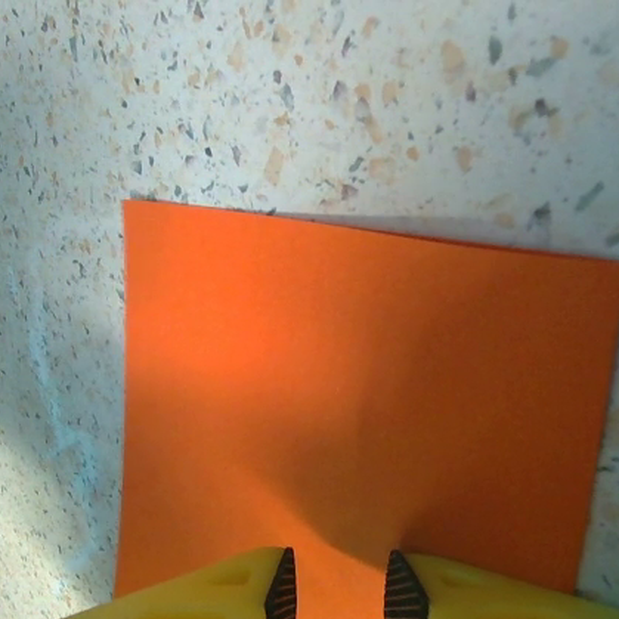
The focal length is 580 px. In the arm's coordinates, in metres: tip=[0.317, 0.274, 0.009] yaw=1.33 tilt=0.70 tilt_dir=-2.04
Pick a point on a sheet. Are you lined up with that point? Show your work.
Sheet: pixel (365, 368)
Where the gripper would land if lowered straight down: (366, 560)
Error right in the image ≈ 0.000 m
Error up in the image ≈ 0.034 m
Image right, in the arm's axes = (cos(yaw), sin(yaw)) = (cos(1.33), sin(1.33)) = (0.238, 0.971)
Image up, in the arm's axes = (-sin(yaw), cos(yaw)) = (-0.971, 0.238)
Move = error right × image right + error up × image up = 0.000 × (0.238, 0.971) + 0.034 × (-0.971, 0.238) = (-0.033, 0.008) m
Target = tip + move = (0.317, 0.274) + (-0.033, 0.008) = (0.284, 0.282) m
Distance to move = √((-0.033)² + 0.008²) = 0.034 m
Lined up (within 0.02 m)? 0.034 ≥ 0.02, so no
